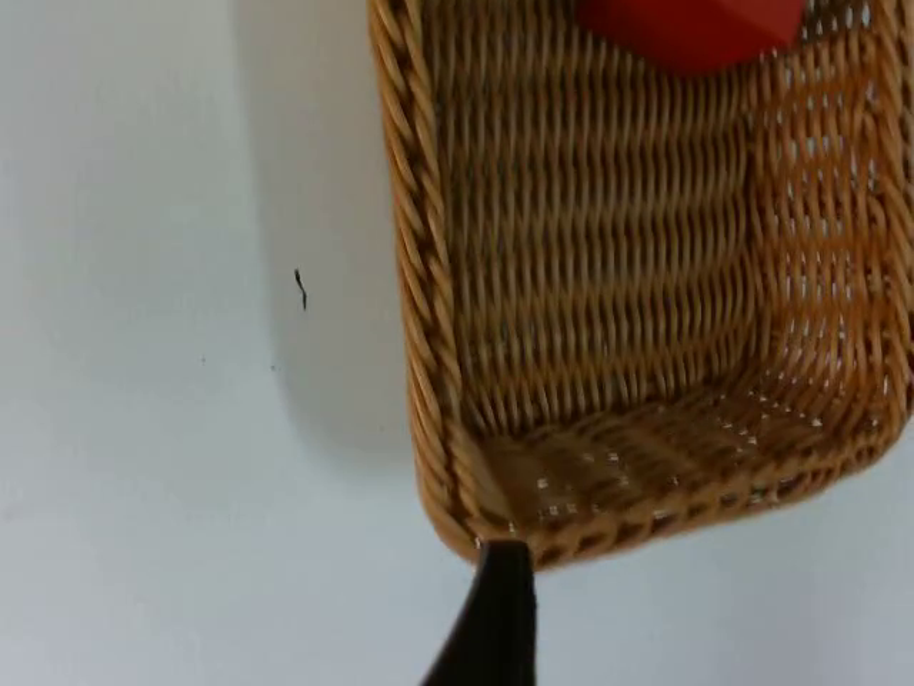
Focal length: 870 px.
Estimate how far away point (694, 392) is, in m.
0.34
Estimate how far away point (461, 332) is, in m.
0.30
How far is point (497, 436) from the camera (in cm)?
30.9
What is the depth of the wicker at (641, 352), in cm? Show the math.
True size ≈ 16.6 cm
Edge pixels: (641, 62), (641, 542)
Size in the image = 542 - 62 = 480 px
Distance from the camera = focal length * true size / size in the image = 870 * 16.6 / 480 = 30.1 cm
